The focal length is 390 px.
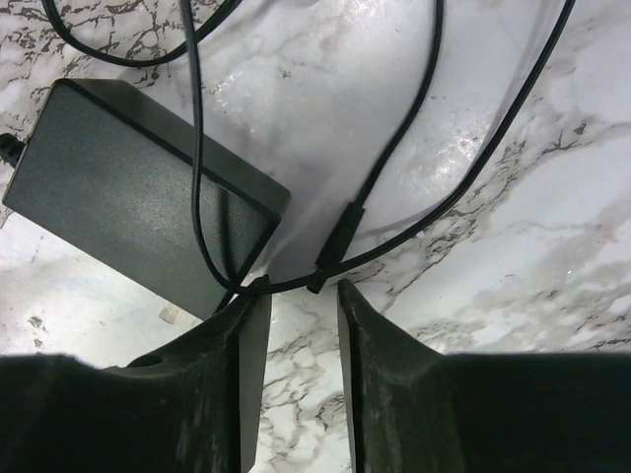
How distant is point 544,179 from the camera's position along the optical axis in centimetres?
13.0

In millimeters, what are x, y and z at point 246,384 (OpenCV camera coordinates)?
(-18, 37, 97)

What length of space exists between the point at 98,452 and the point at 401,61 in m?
0.121

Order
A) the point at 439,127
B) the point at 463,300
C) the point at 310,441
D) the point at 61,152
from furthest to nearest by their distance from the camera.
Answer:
the point at 310,441 > the point at 463,300 > the point at 439,127 > the point at 61,152

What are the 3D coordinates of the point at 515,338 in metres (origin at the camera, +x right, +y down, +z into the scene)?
(0.079, 0.040, 0.155)

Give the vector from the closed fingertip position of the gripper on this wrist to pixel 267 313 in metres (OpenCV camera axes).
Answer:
(-0.012, 0.006, -0.016)

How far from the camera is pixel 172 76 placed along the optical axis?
4.94 inches

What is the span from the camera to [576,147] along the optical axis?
125mm

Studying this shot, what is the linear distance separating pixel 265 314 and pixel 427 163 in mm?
75

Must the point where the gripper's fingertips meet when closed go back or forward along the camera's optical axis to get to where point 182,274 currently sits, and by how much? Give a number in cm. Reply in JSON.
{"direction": "back", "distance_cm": 3.2}

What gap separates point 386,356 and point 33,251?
0.153 m

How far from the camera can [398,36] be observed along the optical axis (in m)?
0.116

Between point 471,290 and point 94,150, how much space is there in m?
0.135

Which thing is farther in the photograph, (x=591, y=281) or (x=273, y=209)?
(x=591, y=281)

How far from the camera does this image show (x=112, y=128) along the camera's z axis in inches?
4.05

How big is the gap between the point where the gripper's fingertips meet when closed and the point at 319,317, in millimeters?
17

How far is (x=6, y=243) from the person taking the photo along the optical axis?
15.5 cm

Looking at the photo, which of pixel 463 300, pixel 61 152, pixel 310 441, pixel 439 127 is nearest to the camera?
pixel 61 152

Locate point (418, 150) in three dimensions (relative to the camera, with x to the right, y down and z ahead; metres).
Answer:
(0.033, -0.030, 0.129)

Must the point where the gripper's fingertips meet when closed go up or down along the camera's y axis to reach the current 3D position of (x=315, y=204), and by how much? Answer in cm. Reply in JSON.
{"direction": "up", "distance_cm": 3.2}

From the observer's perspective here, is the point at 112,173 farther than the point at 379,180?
No

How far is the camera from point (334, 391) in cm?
17.3

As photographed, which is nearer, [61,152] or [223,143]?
[61,152]

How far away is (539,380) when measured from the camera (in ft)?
0.103

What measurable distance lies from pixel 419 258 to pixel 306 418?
0.314ft

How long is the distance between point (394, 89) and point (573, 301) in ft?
0.346

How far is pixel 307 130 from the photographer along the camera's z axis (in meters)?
0.129
